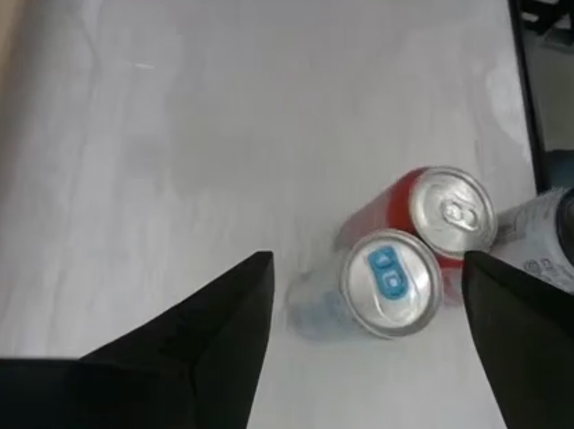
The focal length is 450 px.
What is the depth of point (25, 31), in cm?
33.8
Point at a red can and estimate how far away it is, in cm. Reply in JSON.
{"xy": [436, 205], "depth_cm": 25.0}
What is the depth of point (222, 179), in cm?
34.7
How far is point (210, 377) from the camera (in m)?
0.064
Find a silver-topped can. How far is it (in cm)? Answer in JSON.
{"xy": [370, 292], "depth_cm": 21.2}
